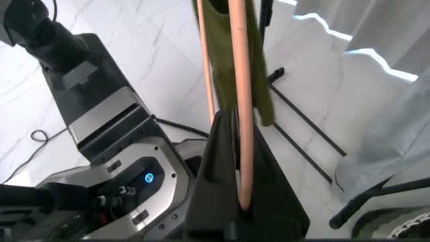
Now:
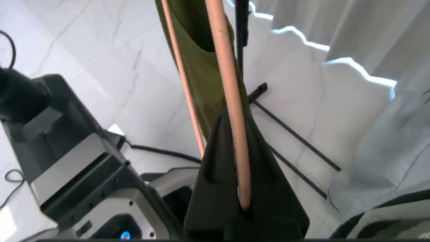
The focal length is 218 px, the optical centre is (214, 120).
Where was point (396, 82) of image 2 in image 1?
[416, 77]
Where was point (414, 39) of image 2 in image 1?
out of view
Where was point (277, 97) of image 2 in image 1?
[293, 83]
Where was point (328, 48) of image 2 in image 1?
[350, 37]
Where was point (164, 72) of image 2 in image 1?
[183, 50]
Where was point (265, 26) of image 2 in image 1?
[288, 11]
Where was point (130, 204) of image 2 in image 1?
[155, 149]
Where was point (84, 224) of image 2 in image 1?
[115, 163]
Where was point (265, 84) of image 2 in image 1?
[282, 69]
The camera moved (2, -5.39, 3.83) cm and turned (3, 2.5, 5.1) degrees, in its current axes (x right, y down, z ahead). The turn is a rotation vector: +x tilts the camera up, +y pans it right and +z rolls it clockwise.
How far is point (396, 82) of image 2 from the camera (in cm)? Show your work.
Match in image 1: (416, 77)
Lens distortion: small
Without the rotation = (416, 77) rotated by (-3, -2.5, -5.1) degrees = (393, 74)
Disparity in y = 74 - 82 = -8 px, too small to triangulate
Estimated depth ≈ 112.5 cm
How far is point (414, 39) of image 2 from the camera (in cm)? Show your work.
Match in image 1: out of view, so can't triangulate
Estimated depth ≈ 93.1 cm
